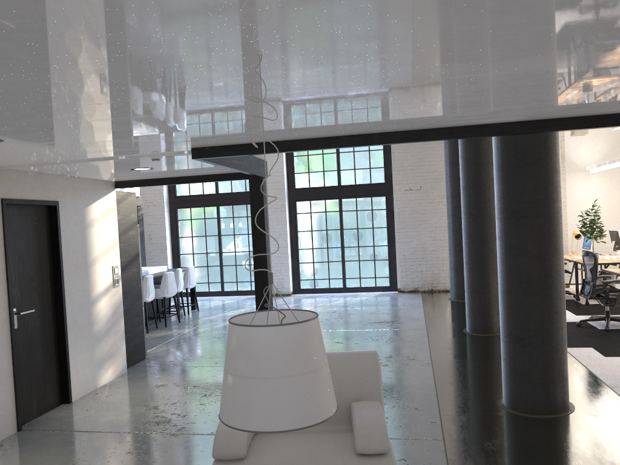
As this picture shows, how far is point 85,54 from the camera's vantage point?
1.83 meters

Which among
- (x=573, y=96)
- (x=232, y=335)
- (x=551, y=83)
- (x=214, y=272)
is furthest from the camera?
(x=214, y=272)

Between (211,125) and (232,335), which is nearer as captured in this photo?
(232,335)

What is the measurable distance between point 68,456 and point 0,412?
867 millimetres

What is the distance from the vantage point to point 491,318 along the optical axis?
7411 mm

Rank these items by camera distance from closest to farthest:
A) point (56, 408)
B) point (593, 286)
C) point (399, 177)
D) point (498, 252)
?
point (498, 252) < point (56, 408) < point (593, 286) < point (399, 177)

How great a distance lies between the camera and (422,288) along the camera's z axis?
12.0m

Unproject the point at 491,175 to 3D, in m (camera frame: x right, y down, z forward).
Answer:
(2.49, -0.89, 7.36)

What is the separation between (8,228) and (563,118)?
4.55 meters

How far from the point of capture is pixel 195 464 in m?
3.81

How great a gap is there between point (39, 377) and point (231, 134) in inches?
126

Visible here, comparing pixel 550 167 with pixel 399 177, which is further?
pixel 399 177

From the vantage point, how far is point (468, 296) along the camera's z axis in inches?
299

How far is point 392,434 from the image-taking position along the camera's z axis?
417 centimetres

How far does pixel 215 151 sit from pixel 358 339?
432cm

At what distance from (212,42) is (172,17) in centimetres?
24

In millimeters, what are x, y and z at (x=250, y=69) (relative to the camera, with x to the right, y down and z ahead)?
(-231, -672, 2104)

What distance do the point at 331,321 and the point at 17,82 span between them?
7.37 meters

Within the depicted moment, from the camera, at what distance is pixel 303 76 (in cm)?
225

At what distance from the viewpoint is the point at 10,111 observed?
259 centimetres

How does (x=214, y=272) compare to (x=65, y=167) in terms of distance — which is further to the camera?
(x=214, y=272)

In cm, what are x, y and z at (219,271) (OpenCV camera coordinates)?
(-223, 76, 1320)

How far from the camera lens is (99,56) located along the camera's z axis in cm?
185
